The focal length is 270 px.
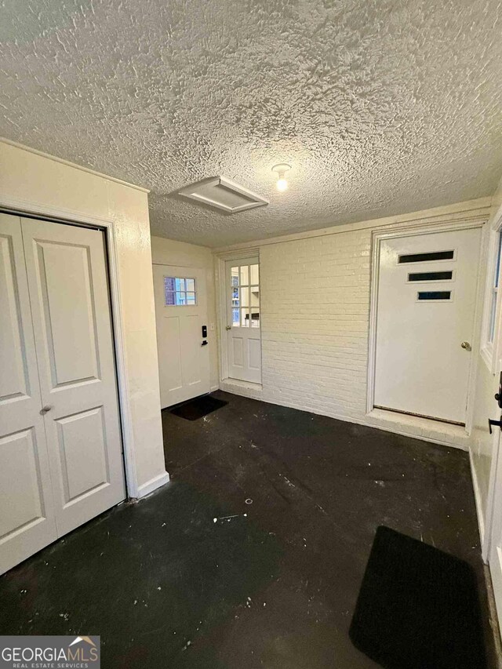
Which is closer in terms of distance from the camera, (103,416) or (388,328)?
(103,416)

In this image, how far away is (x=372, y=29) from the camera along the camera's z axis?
83cm

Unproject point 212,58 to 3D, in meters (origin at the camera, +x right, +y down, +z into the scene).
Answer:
(-0.13, -0.96, 0.92)

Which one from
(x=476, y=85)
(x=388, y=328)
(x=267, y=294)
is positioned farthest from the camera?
(x=267, y=294)

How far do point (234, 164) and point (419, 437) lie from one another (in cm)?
305

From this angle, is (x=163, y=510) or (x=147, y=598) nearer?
(x=147, y=598)

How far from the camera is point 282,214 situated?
2.64m

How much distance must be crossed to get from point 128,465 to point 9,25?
2225 millimetres

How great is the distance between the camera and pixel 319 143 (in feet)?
4.75

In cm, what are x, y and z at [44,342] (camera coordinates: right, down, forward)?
(-120, 5, 155)

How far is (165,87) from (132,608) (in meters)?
2.32

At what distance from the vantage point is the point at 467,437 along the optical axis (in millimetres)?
2549

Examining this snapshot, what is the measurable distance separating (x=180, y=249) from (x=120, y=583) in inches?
135

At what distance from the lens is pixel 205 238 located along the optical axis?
350 cm

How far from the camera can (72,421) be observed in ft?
5.54

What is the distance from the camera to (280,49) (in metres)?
0.89

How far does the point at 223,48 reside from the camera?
2.92ft

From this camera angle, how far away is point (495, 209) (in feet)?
6.96

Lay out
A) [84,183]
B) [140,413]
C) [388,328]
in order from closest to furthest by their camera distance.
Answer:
1. [84,183]
2. [140,413]
3. [388,328]

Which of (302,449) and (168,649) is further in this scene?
(302,449)

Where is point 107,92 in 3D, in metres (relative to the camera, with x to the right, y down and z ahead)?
(-0.57, -0.96, 1.06)

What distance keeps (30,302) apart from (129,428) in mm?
1030

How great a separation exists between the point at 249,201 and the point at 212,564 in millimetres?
2553
